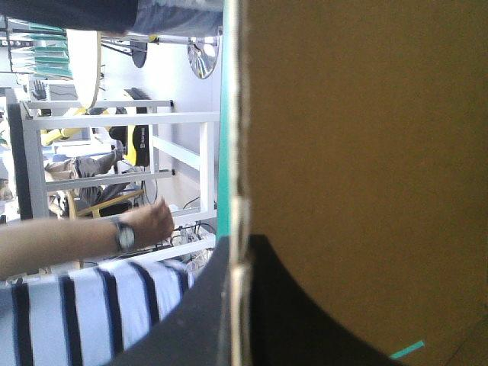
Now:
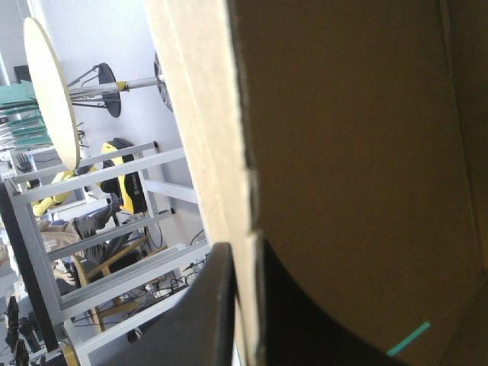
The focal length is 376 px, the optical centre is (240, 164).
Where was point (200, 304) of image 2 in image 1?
on the gripper
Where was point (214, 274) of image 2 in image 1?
on the gripper
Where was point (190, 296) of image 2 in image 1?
on the gripper
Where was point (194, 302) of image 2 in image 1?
on the gripper
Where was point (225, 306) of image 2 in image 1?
on the gripper
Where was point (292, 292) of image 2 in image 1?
on the gripper
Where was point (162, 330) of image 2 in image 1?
on the gripper
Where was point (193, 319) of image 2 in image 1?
on the gripper
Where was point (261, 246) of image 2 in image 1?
on the gripper
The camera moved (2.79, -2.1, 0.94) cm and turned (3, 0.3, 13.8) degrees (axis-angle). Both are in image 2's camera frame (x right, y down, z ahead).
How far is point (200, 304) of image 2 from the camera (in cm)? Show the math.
In image 1: it moves with the camera, so can't triangulate
Depth by eye ≈ 7.8 cm
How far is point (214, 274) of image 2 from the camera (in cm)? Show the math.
In image 1: it moves with the camera, so can't triangulate
Depth by eye ≈ 9.1 cm
